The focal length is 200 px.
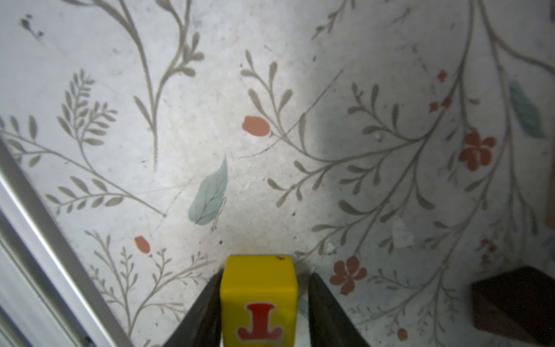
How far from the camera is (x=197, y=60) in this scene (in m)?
0.071

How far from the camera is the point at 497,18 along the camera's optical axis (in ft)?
0.250

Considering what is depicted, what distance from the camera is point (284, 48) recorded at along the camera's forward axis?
0.239ft

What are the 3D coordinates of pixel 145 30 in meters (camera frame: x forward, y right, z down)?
(0.068, -0.047, -0.047)

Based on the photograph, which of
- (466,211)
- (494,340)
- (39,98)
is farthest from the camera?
(494,340)

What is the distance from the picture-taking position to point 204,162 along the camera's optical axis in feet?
0.266

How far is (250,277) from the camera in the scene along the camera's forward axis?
0.080 m

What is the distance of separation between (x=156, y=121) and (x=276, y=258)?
73 millimetres

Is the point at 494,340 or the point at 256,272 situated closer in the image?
the point at 256,272

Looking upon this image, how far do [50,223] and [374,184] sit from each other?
0.141m

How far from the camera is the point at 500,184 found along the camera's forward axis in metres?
0.094

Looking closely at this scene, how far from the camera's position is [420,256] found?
0.328ft

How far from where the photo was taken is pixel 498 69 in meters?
0.081

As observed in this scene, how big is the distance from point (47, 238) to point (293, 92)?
121mm

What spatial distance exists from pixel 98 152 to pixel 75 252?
4.7 cm

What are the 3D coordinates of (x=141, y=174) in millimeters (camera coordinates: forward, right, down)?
(80, -56, 0)

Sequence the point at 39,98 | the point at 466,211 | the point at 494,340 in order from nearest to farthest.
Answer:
1. the point at 39,98
2. the point at 466,211
3. the point at 494,340

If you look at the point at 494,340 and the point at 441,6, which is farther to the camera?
the point at 494,340

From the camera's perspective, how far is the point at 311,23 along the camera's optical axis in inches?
2.81

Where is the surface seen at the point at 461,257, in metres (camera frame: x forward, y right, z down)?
(0.102, 0.087, 0.037)

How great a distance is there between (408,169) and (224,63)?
84 millimetres

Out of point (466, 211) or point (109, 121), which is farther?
point (466, 211)

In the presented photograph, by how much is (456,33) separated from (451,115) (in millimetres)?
27
